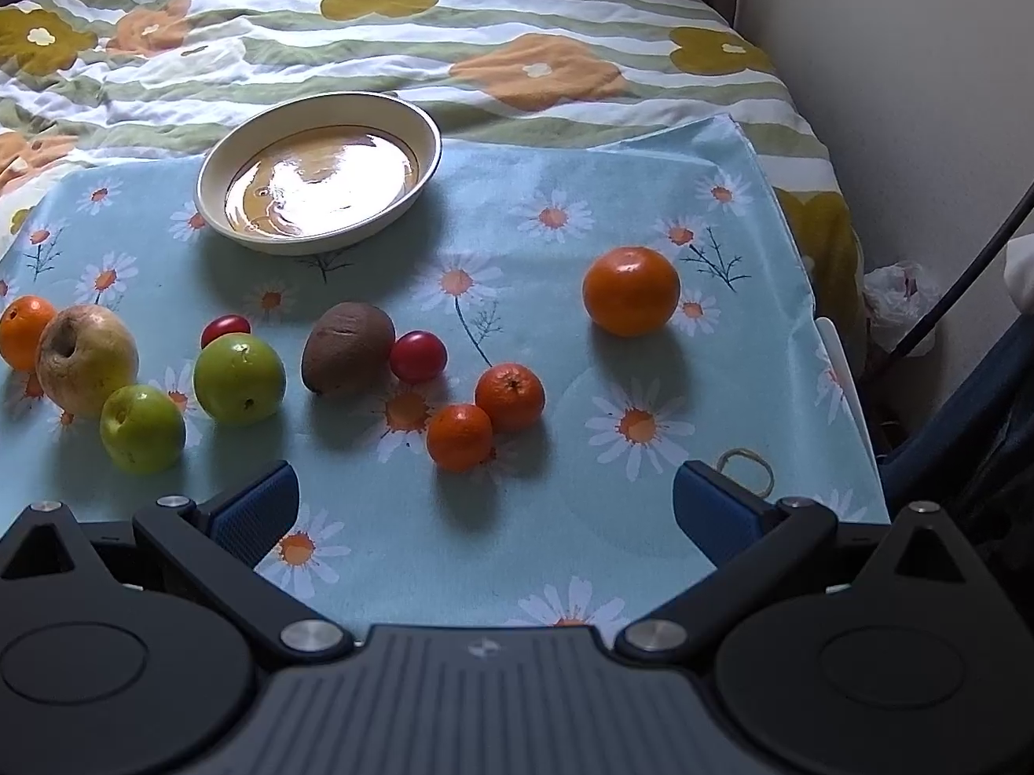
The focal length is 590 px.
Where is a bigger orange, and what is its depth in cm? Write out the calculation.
Pixel: (630, 291)
Edges: (581, 292), (680, 292)
Size in pixels = 680 - 581 = 99 px
True size ≈ 6.1 cm
Depth = focal length · true size / size in pixels = 590 · 6.1 / 99 = 36.4 cm
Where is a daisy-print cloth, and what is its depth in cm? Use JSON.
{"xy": [554, 222], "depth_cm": 43.6}
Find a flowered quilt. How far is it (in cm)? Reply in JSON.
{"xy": [240, 42], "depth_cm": 101.6}
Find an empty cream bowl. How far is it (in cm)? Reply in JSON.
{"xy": [216, 191], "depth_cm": 43.8}
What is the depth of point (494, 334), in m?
0.37
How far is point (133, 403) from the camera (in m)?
0.28
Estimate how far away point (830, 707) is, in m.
0.04
